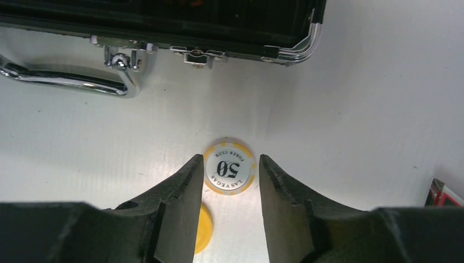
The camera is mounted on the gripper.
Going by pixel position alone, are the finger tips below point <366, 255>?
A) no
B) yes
A) no
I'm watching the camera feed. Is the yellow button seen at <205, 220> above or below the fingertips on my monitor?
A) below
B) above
A) below
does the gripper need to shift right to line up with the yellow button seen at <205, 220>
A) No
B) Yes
A) No
